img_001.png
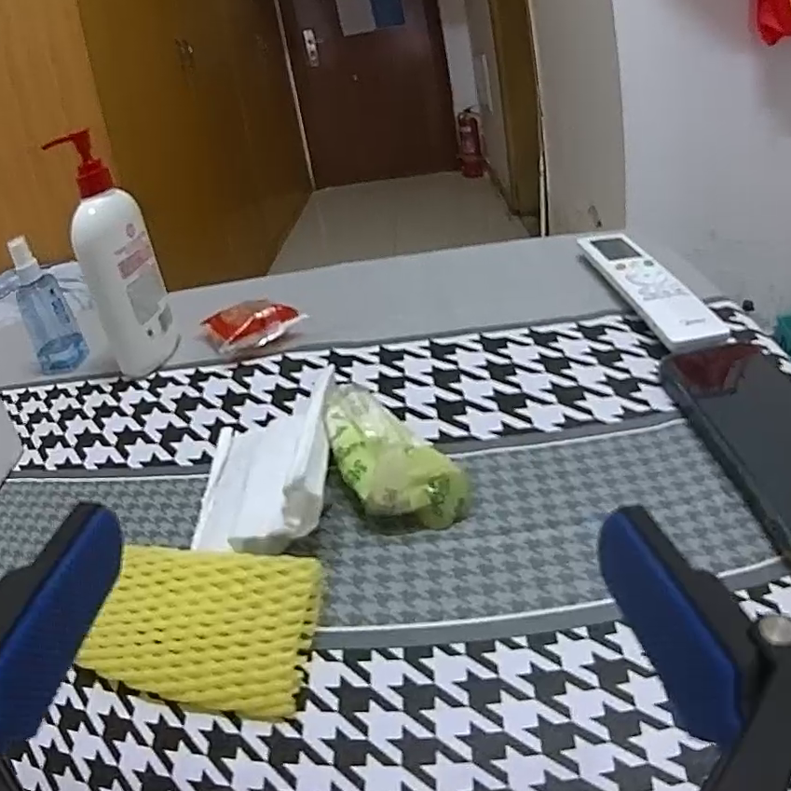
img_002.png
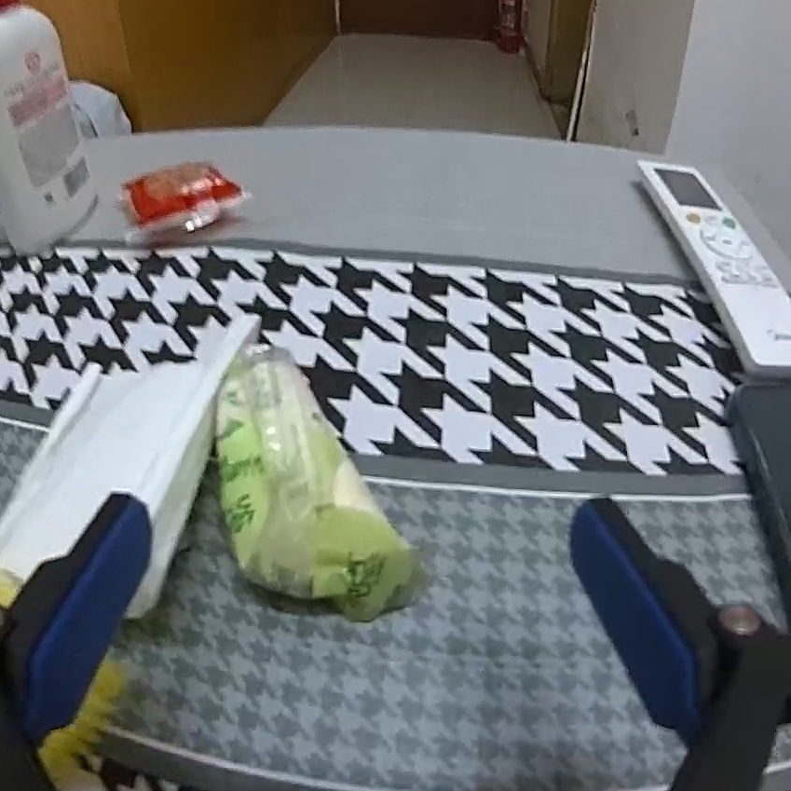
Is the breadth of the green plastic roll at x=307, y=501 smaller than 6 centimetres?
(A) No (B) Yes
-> B
